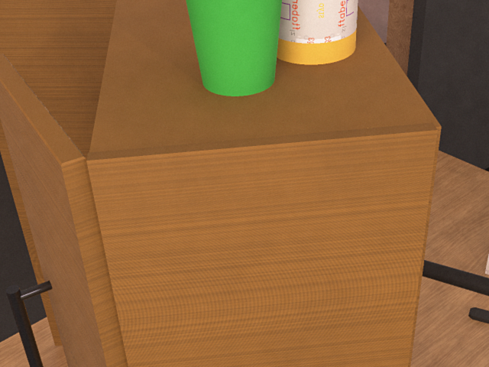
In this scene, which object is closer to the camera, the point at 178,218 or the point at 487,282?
the point at 178,218

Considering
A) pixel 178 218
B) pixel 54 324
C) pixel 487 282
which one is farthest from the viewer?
pixel 54 324

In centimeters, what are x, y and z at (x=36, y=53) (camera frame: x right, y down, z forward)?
(-22.0, -13.7, 72.7)

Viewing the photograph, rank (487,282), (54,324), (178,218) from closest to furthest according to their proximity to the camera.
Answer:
(178,218), (487,282), (54,324)

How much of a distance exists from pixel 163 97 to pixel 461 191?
0.94 metres

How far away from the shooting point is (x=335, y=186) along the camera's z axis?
0.39 m

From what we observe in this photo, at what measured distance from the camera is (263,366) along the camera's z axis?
18.47 inches

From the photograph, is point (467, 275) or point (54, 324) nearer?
point (467, 275)

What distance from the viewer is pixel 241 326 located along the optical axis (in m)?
0.45

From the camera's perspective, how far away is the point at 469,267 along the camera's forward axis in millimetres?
1084

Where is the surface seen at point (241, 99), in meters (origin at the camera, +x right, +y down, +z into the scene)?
(-0.002, -0.051, 0.420)

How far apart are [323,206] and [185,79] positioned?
0.13 meters

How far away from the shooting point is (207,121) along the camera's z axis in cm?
39.9

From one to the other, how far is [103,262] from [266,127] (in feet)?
0.42

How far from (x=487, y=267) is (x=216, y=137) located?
31.39 inches

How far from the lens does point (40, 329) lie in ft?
3.33

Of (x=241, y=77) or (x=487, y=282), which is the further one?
(x=487, y=282)

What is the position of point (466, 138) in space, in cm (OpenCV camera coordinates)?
(71.6, -14.4, 222.5)

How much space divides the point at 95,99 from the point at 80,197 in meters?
0.39

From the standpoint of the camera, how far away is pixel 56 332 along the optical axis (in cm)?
96.6

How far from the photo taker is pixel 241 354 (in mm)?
461

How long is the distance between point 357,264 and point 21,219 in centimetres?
55.4

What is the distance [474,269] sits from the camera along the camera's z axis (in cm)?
107.9
